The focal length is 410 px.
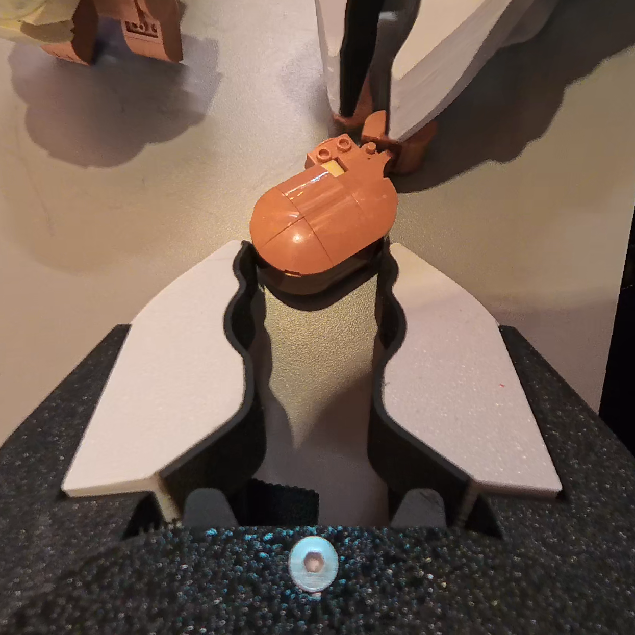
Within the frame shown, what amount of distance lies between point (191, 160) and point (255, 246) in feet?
0.196

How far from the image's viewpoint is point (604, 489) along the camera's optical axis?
6.3 centimetres

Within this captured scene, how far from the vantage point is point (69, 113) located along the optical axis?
0.153 meters

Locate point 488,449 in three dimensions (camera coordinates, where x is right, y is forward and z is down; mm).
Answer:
(28, 68, 21)

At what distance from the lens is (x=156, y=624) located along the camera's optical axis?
1.85 inches

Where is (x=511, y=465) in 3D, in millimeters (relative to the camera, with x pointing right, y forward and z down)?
(30, 66, 23)

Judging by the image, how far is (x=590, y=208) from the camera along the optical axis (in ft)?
0.495

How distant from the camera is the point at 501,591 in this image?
0.162 feet

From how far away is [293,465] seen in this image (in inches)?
5.47

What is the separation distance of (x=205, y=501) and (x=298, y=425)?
0.267 feet

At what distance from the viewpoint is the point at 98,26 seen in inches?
6.23

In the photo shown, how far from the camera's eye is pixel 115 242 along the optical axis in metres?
0.147

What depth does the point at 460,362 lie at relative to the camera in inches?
3.28

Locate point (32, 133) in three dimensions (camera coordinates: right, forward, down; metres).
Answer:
(-0.109, 0.152, -0.070)

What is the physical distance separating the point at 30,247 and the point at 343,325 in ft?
0.379
